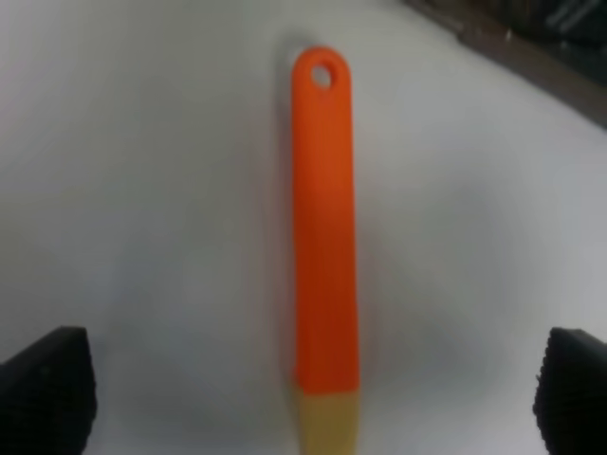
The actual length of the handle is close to 0.081 metres.
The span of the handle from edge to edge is 0.014 metres.
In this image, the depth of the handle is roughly 0.133 metres.
